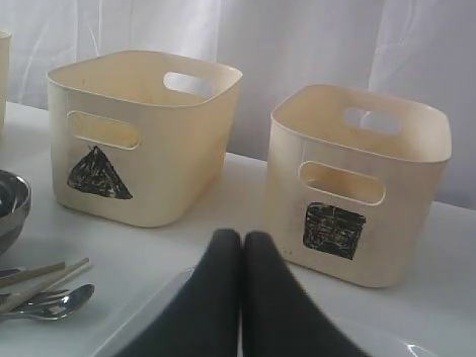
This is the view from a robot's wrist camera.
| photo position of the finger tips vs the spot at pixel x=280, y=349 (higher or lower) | Higher |
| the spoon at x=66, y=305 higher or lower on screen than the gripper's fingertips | Lower |
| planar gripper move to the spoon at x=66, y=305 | Left: 14cm, down: 21cm |
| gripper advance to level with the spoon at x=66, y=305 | 24cm |
